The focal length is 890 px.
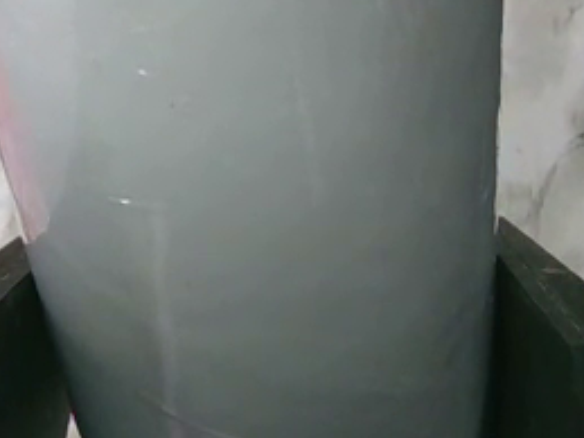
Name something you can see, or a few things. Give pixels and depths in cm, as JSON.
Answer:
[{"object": "tube", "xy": [271, 28], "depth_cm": 7.7}]

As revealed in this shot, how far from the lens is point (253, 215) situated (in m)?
0.086

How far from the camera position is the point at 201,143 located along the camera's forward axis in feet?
0.269

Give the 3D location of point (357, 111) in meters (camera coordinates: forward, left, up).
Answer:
(0.083, -0.006, 0.010)

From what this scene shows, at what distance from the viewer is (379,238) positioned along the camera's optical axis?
0.091 metres

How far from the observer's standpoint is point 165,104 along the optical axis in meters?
0.080

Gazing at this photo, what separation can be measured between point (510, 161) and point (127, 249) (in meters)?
0.268

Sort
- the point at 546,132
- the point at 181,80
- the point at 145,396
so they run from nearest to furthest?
the point at 181,80 < the point at 145,396 < the point at 546,132

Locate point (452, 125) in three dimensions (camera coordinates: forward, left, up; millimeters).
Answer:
(90, -17, 10)

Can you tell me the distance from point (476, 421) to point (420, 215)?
40 millimetres

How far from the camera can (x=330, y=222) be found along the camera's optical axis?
3.47 inches

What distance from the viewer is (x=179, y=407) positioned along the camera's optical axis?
0.335ft

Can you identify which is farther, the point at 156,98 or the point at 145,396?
the point at 145,396

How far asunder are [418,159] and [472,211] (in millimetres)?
14

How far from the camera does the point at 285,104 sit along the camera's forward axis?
0.081 metres

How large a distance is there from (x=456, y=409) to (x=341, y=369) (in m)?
0.022

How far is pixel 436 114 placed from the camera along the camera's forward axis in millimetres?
88

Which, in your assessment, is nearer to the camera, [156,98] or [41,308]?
[156,98]
